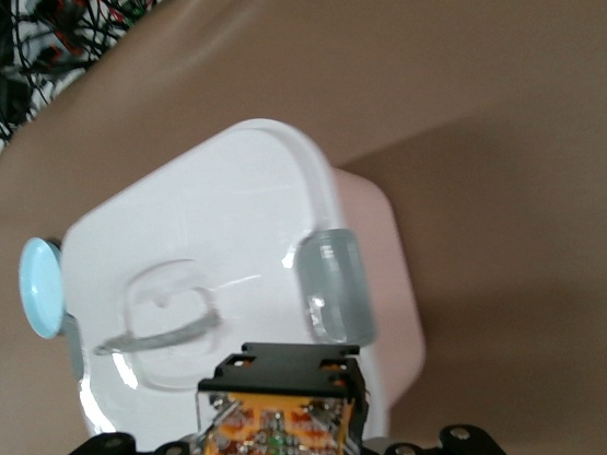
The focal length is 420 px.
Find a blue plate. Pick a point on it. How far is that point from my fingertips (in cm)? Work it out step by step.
Where the fingertips would meet: pixel (282, 412), depth ~ 16.4 cm
Blue plate: pixel (38, 270), depth ~ 79.4 cm
Forward = object depth - fingertip depth = 79.4 - 16.4 = 63.0 cm
Right of the fingertips ~ -50.2 cm
Down from the fingertips ~ -3.7 cm
Distance = sqrt(forward**2 + right**2 + down**2) = sqrt(63.0**2 + (-50.2)**2 + (-3.7)**2) = 80.6 cm
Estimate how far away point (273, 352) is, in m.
0.129
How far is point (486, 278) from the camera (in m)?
0.330
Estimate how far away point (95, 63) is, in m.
0.638
